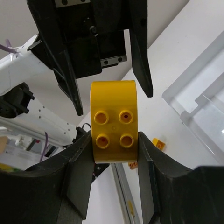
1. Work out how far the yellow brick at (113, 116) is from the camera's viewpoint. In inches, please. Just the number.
4.8
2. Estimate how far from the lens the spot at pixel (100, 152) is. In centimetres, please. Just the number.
12.7
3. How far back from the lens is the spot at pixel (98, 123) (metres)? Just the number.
0.121
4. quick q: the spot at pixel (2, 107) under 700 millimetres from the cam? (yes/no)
yes
